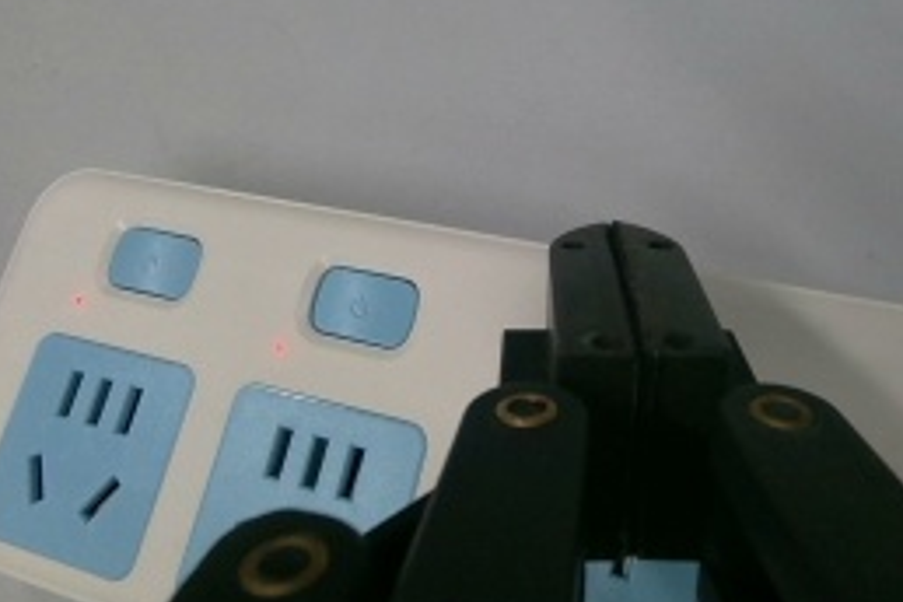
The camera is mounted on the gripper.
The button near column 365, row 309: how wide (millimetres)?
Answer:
Width-wise, the button near column 365, row 309 comes in at 11 mm.
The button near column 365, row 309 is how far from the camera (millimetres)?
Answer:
The distance between the lens and the button near column 365, row 309 is 121 mm.
